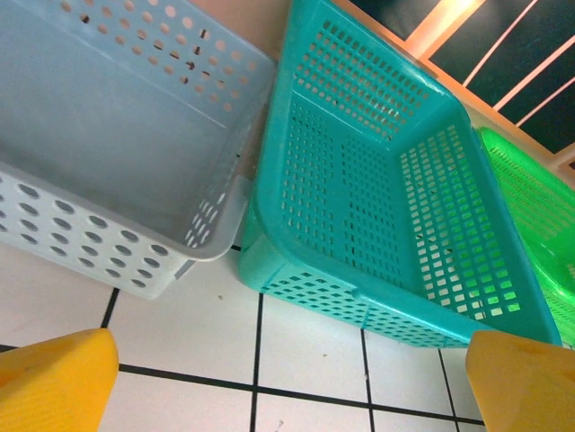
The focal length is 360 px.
the spot at pixel column 339, row 106 range from camera (mm): 460
the spot at pixel column 340, row 389 range from camera (mm): 265
the spot at pixel column 110, row 176 range from camera (mm): 250
the spot at pixel column 454, row 259 range from camera (mm): 351
the spot at pixel column 463, row 382 range from camera (mm): 341
the spot at pixel column 31, row 15 range from camera (mm): 286
